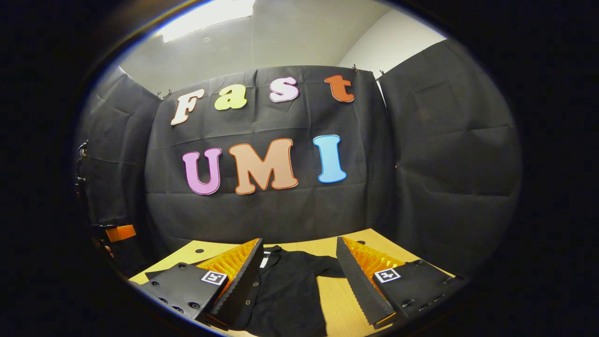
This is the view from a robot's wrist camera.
- Quick one: depth of pixel (197, 111)? In inches, please. Digits only.
= 30.5
- I need to know which of pixel (271, 256) and pixel (385, 170) is farther from the camera.
= pixel (385, 170)
- I want to know how far pixel (231, 82) is from pixel (385, 170). In inches, please. Digits only.
= 49.6
- What's the depth of pixel (241, 157) in this frame? In inches, please. Digits only.
= 31.7
- What's the distance to pixel (331, 261) from the camera position? In inches, please. Digits only.
= 21.2
- Distance from camera to pixel (231, 82) minus distance to pixel (270, 255): what is it? In inches, please. Digits only.
= 7.4
- distance pixel (270, 255) and pixel (241, 157)
In inches, please. Digits only.
= 23.3
